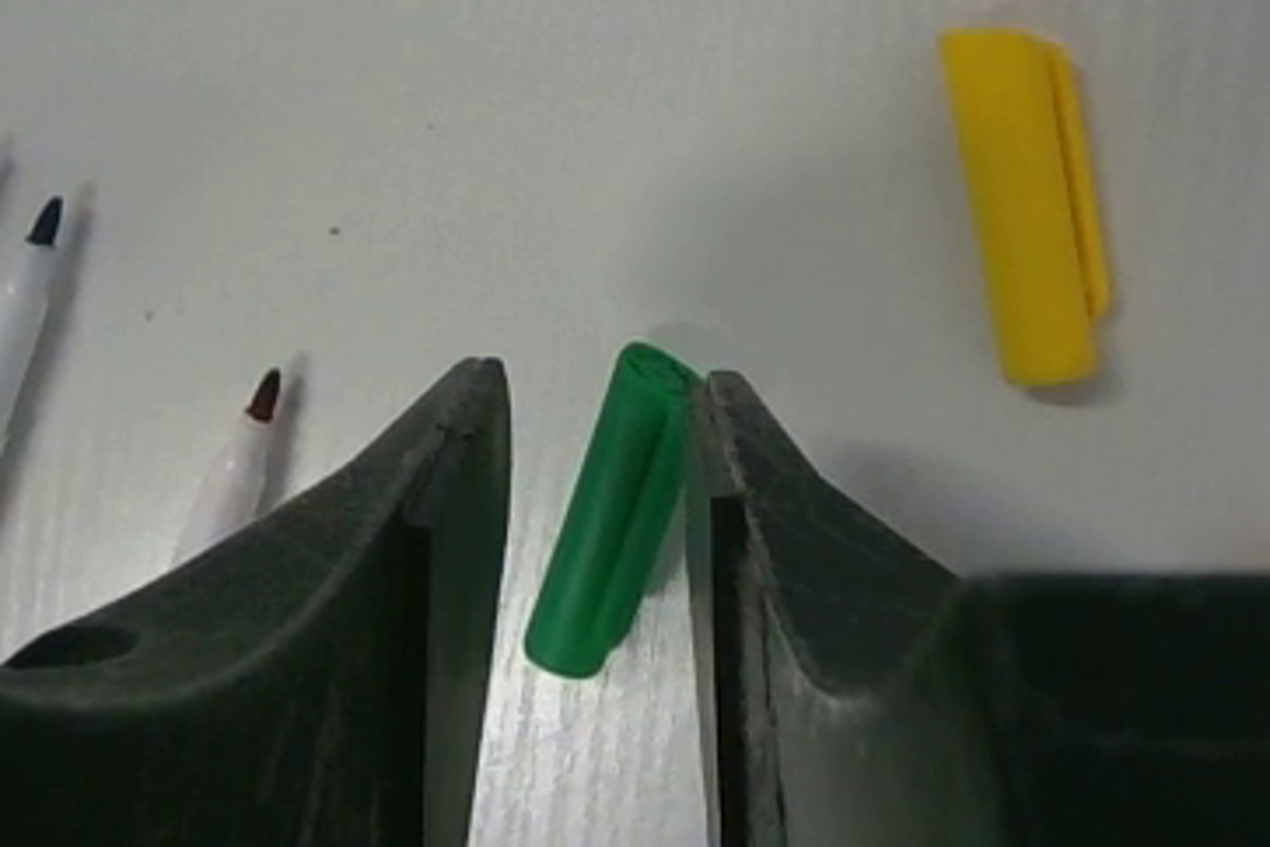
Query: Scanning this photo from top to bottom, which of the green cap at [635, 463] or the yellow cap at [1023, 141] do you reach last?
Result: The green cap.
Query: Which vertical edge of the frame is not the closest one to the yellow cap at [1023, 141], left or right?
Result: Left.
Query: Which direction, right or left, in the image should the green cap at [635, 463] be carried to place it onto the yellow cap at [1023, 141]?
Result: Right.
